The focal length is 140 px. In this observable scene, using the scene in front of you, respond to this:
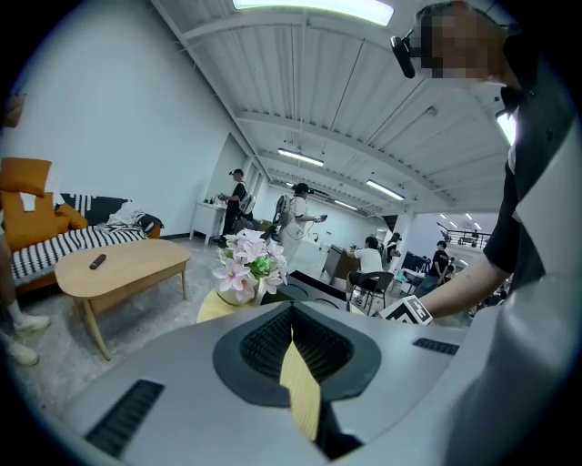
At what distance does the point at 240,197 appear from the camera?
2630 mm

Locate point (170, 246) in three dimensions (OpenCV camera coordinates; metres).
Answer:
(-1.052, 0.097, 1.004)

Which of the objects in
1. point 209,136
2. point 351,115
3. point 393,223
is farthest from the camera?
point 393,223

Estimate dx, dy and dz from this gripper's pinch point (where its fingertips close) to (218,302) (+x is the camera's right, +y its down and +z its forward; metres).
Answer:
(-0.190, 0.121, 0.205)

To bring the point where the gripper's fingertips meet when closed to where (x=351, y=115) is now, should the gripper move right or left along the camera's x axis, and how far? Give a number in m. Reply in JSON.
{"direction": "right", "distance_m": 0.979}

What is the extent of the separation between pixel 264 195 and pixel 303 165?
1.808m

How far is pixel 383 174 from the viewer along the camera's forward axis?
116.77 inches

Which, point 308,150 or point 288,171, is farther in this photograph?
point 288,171

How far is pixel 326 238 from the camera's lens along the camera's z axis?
4931mm

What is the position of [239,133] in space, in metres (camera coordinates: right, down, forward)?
(-1.250, -2.590, 2.923)

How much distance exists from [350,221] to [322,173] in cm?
203.9

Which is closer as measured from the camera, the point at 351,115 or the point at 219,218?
the point at 351,115

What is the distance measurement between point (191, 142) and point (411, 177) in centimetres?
418.8

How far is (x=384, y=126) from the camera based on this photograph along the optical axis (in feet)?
5.215

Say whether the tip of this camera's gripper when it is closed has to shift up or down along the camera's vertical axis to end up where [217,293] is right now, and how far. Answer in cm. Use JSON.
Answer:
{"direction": "down", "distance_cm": 11.0}

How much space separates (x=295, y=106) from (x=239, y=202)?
6.740 ft

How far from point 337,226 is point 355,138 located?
3.123 metres

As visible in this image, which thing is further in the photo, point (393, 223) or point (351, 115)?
point (393, 223)

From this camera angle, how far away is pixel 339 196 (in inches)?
187.21

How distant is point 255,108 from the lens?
2.113 metres

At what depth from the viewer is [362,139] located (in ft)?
6.999

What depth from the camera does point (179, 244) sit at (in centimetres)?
203.6

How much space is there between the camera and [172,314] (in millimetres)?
829

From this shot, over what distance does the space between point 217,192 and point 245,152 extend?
5.012 ft

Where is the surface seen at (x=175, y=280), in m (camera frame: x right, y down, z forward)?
(-1.235, 0.494, 1.207)

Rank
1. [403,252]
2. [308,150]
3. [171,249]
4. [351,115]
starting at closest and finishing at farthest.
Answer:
[171,249] → [351,115] → [308,150] → [403,252]

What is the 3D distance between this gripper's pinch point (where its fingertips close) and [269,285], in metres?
0.226
